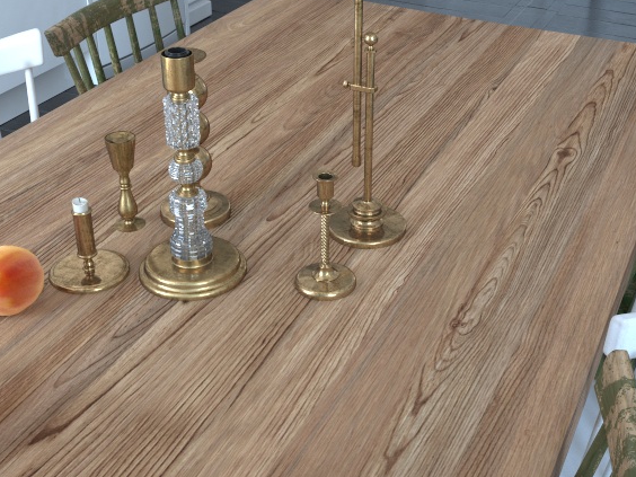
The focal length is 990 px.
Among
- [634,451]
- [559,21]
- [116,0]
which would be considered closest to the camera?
[634,451]

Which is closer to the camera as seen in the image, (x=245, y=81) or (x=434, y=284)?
(x=434, y=284)

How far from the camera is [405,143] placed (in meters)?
1.66

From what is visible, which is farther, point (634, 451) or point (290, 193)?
point (290, 193)

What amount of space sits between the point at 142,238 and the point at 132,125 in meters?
0.37

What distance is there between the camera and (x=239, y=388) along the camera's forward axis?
1.13 m

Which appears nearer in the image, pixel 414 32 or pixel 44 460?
pixel 44 460

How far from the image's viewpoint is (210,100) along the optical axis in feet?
5.95

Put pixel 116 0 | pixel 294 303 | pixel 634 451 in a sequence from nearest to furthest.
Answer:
pixel 634 451 → pixel 294 303 → pixel 116 0

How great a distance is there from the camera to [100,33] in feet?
12.0

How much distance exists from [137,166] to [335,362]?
587 millimetres

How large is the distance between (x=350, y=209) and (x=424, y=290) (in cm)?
19

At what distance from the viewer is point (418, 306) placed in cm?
126

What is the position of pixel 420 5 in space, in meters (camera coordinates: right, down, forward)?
(0.48, -1.09, 4.58)

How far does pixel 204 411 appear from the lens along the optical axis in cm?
110

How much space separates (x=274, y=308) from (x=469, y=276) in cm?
26

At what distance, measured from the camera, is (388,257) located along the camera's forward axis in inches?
53.4

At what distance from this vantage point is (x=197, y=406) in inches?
43.4

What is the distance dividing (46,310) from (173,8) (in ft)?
3.49

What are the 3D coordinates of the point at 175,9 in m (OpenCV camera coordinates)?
(-0.31, -0.49, 2.15)

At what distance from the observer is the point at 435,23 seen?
2.20 metres

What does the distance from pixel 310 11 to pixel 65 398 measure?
135cm

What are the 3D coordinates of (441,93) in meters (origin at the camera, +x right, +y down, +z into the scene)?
(0.23, -0.28, 1.85)
